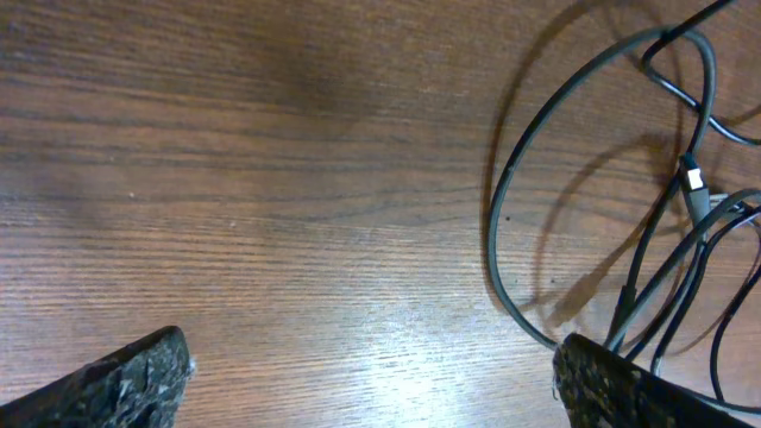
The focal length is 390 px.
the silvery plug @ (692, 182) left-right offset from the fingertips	right: 16 cm
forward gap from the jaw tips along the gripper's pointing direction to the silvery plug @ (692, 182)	11 cm
